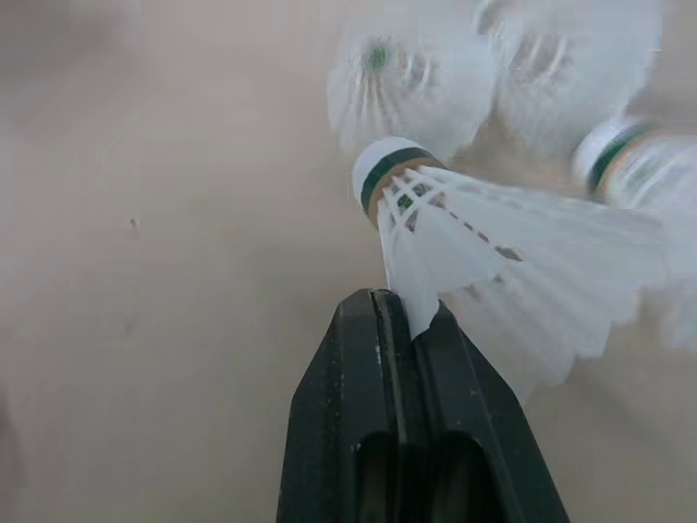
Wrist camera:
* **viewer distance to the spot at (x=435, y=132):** 15.4 cm
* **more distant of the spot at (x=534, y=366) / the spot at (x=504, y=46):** the spot at (x=504, y=46)
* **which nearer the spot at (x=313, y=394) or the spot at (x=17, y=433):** the spot at (x=313, y=394)
